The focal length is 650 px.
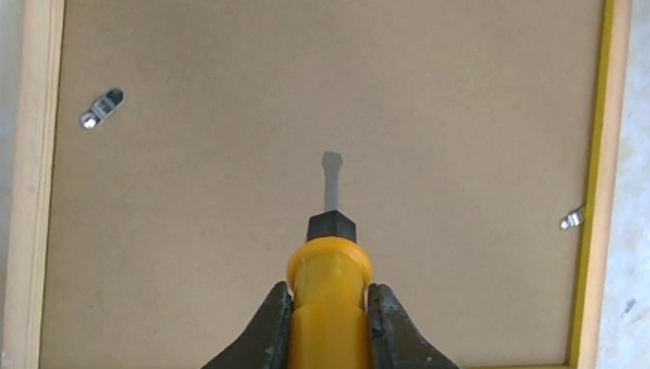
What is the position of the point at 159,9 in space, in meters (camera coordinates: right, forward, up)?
(-0.077, 0.307, 0.081)

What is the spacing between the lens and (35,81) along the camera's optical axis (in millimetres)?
289

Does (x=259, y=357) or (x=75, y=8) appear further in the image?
(x=75, y=8)

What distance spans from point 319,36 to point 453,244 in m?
0.138

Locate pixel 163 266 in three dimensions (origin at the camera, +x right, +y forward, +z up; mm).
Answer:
(-77, 310, -40)

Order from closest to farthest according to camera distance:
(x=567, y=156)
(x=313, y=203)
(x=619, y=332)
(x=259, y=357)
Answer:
(x=259, y=357), (x=313, y=203), (x=567, y=156), (x=619, y=332)

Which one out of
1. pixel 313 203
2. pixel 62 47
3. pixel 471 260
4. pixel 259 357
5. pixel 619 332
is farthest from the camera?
pixel 619 332

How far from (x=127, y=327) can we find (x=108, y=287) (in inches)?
0.85

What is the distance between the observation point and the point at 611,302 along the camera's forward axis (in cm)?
42.6

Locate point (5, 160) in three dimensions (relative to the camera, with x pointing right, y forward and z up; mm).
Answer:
(-143, 291, 10)

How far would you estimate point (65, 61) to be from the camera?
0.293 meters

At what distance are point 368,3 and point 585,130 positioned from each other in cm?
16.3

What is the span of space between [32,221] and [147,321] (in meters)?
0.070

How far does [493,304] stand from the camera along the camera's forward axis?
38.0 centimetres

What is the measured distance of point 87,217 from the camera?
0.298 m

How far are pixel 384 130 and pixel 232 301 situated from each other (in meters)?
0.121

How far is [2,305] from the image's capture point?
0.955 ft

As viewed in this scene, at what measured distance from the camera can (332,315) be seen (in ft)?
0.381

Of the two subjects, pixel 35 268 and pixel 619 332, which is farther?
pixel 619 332

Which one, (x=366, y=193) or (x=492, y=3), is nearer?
(x=366, y=193)

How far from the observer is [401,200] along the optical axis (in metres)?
0.355

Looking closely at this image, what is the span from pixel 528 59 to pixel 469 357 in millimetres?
181

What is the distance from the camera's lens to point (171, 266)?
1.021 ft
